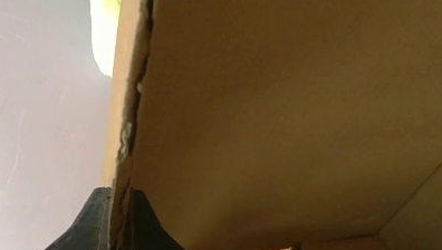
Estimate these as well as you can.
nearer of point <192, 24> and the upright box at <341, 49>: Point <192, 24>.
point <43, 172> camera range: 557 mm.
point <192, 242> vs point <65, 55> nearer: Point <192, 242>.
